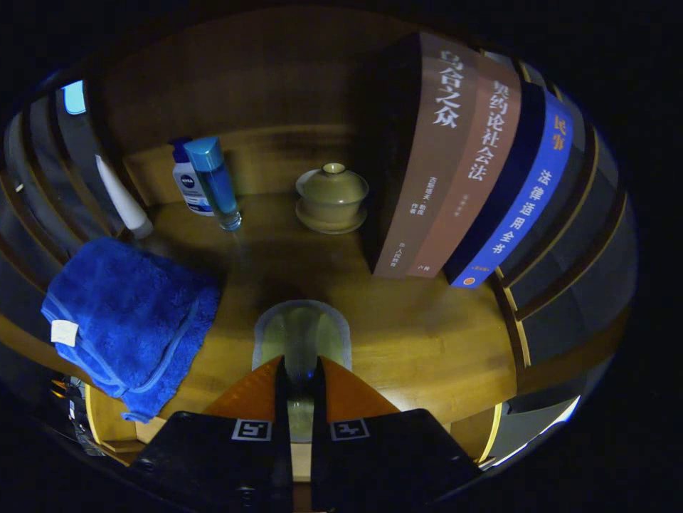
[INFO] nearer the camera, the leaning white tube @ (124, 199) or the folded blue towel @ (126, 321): folded blue towel
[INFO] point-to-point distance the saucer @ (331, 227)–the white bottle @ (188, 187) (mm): 189
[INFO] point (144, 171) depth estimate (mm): 231
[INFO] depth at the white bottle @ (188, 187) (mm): 233
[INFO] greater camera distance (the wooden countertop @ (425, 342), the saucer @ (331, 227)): saucer
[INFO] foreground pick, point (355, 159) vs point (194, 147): point (194, 147)
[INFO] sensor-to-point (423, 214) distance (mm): 168
